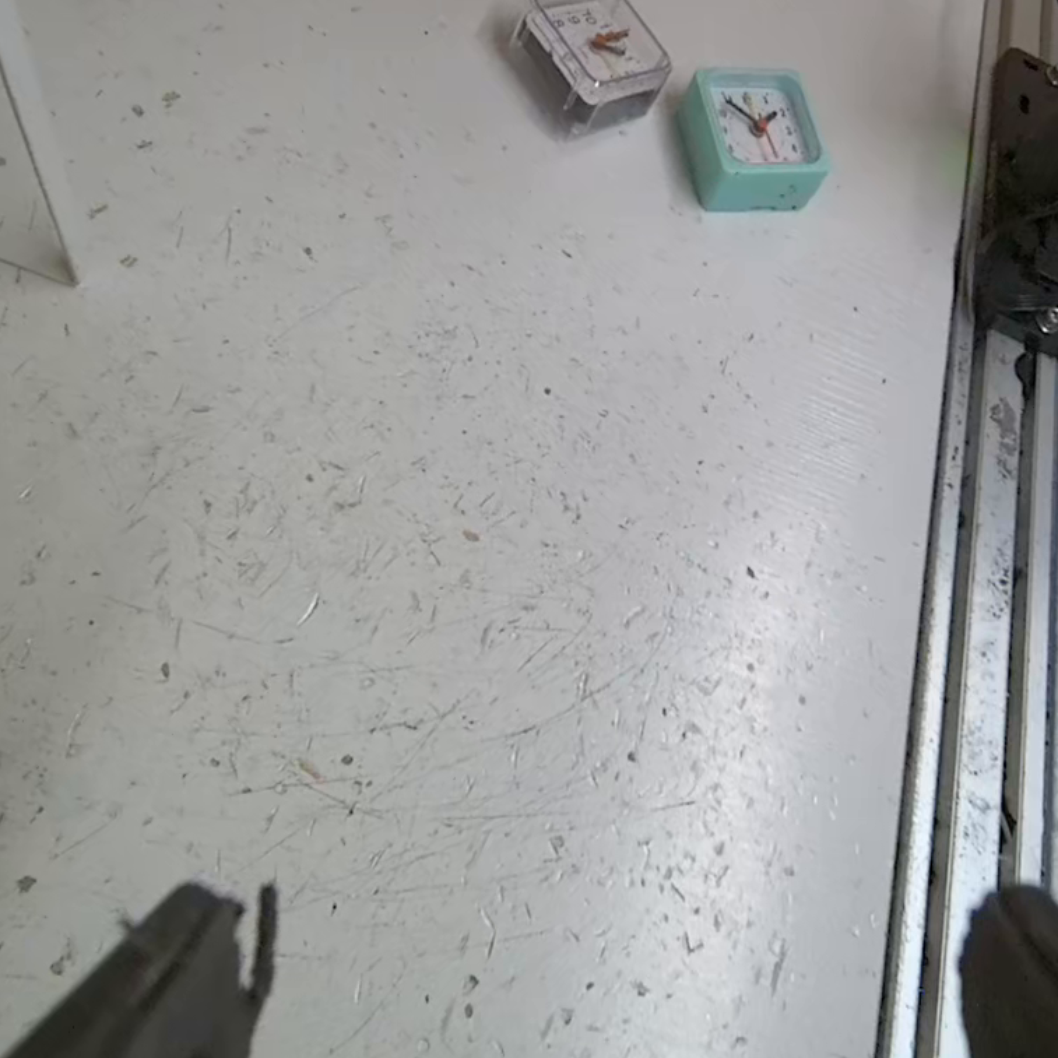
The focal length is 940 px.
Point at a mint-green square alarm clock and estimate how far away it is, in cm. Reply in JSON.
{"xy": [749, 134], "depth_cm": 44.7}
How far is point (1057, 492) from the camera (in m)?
0.443
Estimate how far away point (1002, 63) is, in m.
0.557
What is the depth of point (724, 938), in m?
0.323
